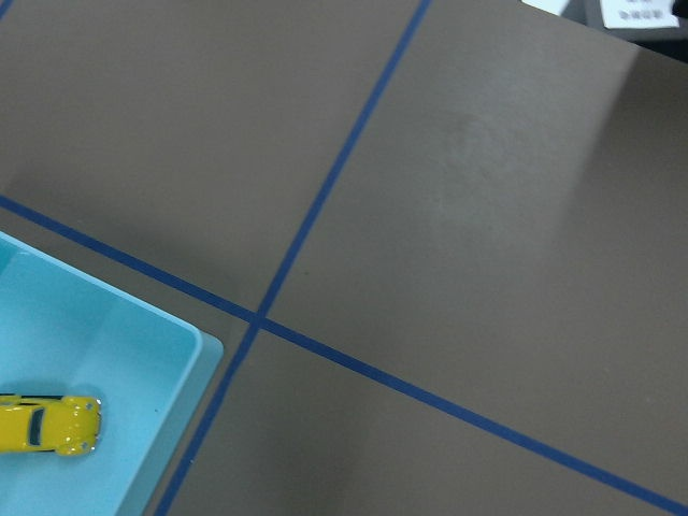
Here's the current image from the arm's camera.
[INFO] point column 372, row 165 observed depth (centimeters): 46.7
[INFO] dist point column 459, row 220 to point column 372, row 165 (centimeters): 9.6
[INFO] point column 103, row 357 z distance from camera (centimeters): 44.2
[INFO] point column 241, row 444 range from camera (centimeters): 42.7
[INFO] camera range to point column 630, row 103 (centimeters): 46.7
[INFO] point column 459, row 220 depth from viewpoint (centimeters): 45.3
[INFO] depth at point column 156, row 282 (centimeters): 45.6
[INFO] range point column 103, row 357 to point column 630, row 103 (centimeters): 53.9
